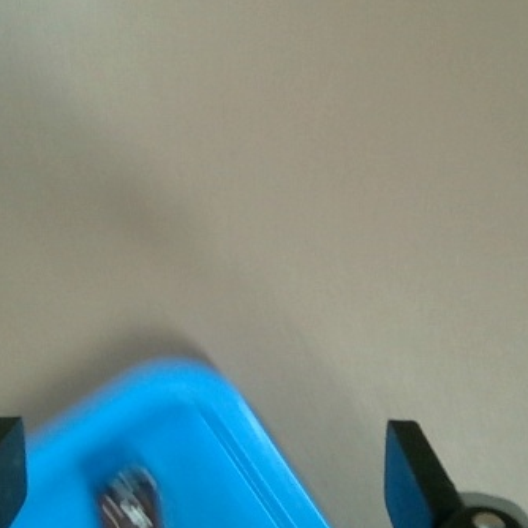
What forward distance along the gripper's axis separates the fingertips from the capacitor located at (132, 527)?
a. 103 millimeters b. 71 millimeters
a
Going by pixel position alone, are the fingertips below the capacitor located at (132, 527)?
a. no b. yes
a
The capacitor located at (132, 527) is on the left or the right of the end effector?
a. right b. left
b
